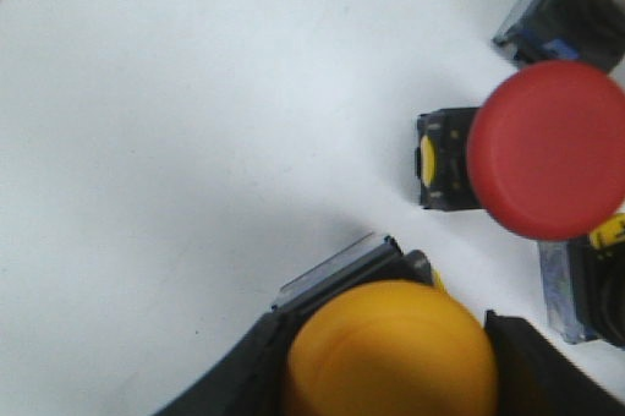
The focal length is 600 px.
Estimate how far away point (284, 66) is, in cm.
19.2
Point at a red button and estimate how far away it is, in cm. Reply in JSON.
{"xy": [555, 135], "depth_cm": 12.7}
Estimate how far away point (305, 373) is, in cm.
10.5
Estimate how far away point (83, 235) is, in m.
0.186
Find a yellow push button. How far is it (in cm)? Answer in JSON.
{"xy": [389, 390], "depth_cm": 10.4}
